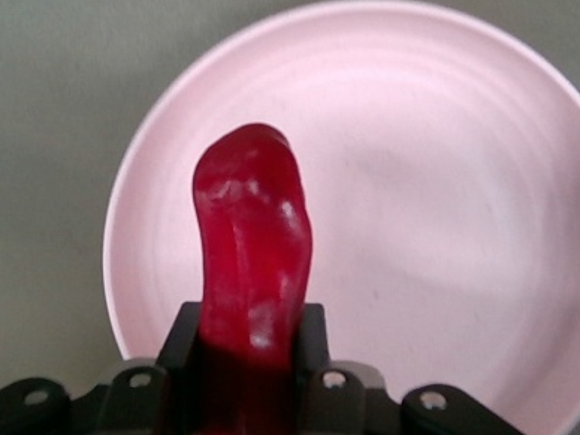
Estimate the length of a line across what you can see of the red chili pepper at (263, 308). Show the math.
Actual span: about 2.3 cm
Endpoints: (201, 308), (300, 309)
Span in pixels = sqrt((300 - 201)^2 + (309 - 308)^2) = 99 px
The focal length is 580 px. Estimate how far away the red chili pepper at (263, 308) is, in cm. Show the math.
Depth = focal length * actual span / span in pixels = 580 * 2.3 / 99 = 13.5 cm
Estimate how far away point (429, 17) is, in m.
0.206
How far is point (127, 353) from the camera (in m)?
0.220
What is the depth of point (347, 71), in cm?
22.4
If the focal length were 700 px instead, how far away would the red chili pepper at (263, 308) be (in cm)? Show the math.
Depth = focal length * actual span / span in pixels = 700 * 2.3 / 99 = 16.3 cm
